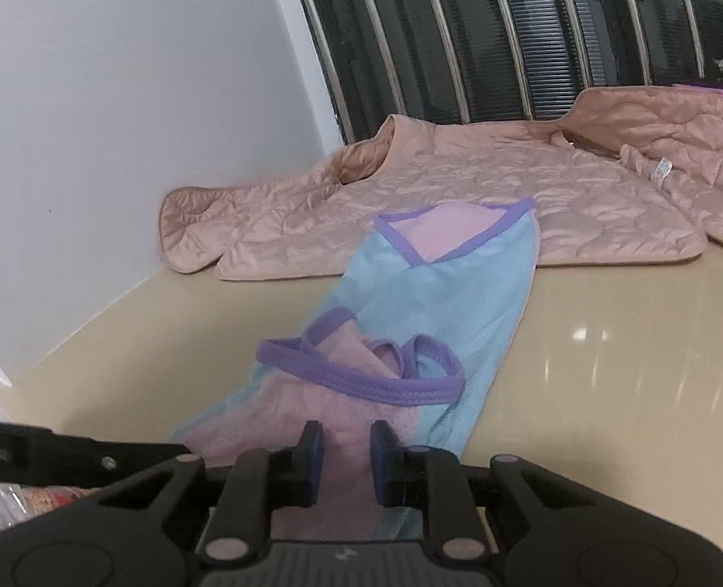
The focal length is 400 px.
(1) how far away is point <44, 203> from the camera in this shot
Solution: Roughly 0.395m from the viewpoint.
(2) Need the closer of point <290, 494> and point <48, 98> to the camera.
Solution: Point <290, 494> is closer.
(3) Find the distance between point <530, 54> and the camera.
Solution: Roughly 0.695m.
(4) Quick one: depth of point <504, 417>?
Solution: Depth: 0.203m.
